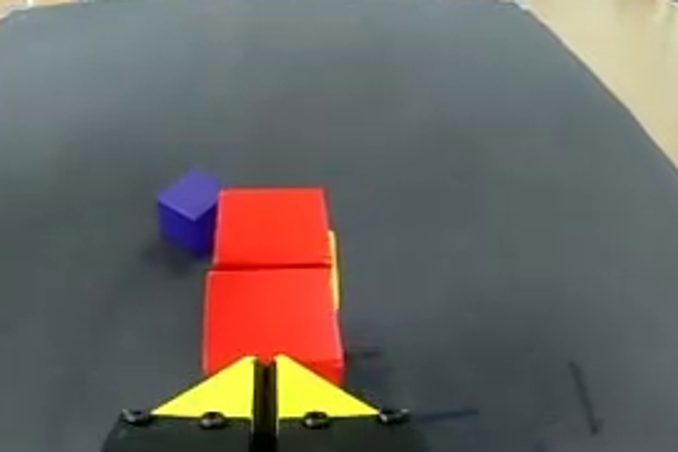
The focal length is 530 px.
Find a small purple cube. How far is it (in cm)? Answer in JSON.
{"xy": [187, 207], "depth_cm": 28.1}
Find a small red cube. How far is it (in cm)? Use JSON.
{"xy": [272, 312], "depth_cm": 12.1}
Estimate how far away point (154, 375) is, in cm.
23.1
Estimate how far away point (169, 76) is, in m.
0.459
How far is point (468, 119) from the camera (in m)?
0.407
